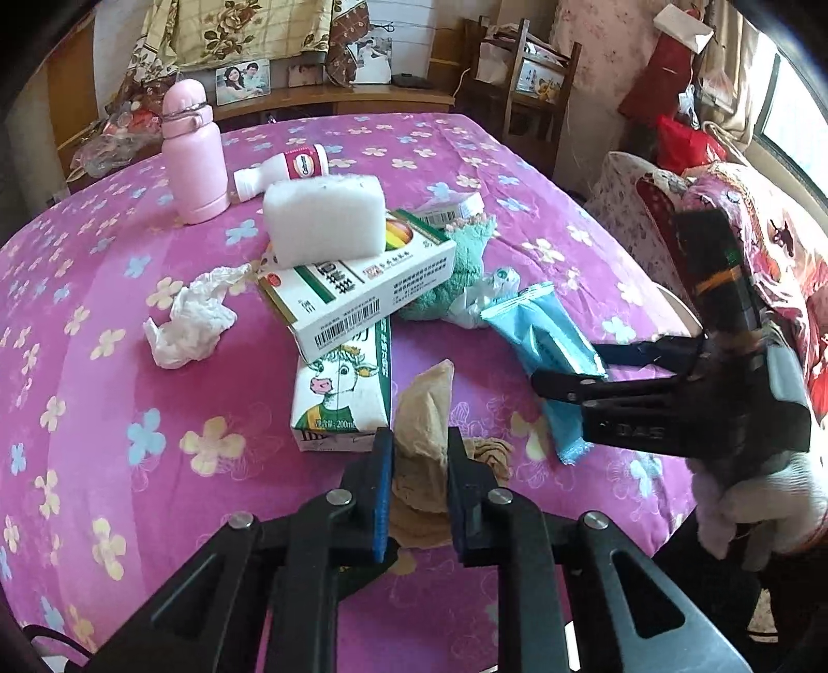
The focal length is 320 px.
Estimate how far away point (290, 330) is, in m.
0.13
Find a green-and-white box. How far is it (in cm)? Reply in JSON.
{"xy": [363, 290], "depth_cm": 14.9}
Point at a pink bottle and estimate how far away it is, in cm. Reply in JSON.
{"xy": [194, 156], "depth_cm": 21.5}
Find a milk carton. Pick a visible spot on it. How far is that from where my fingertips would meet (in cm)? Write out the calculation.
Where the fingertips would meet: pixel (412, 438), depth ≈ 13.1 cm
Milk carton: pixel (344, 399), depth ≈ 14.9 cm
Forward = object depth − fingertip depth = 14.9 − 13.1 = 1.8 cm
Right of the fingertips ≈ -3.2 cm
Down from the fingertips ≈ -1.4 cm
Distance = √(forward² + right² + down²) = √(1.8² + (-3.2)² + (-1.4)²) = 3.9 cm
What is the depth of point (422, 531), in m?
0.12
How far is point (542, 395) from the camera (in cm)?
18.0
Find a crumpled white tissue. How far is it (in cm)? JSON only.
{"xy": [187, 321], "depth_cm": 16.8}
